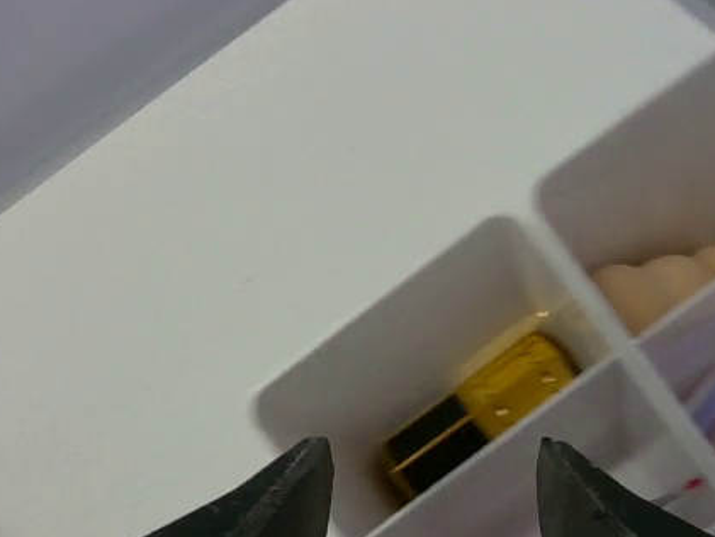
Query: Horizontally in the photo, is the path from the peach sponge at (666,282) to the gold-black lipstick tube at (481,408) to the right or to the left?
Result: left
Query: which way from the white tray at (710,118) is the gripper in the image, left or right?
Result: left
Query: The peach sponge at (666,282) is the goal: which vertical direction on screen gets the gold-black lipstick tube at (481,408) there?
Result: up
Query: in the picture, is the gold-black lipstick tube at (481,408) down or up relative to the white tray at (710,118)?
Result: down
